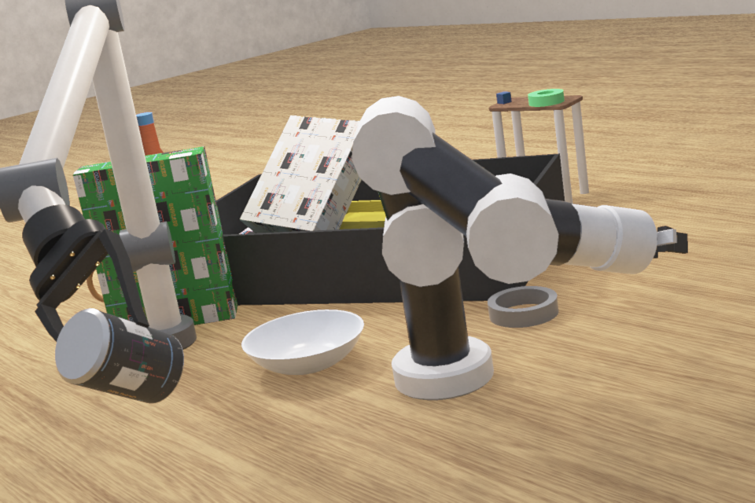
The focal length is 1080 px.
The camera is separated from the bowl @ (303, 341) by 1.54 m.
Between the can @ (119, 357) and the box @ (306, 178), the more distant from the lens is the box.
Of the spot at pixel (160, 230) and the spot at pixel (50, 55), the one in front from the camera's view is the spot at pixel (160, 230).
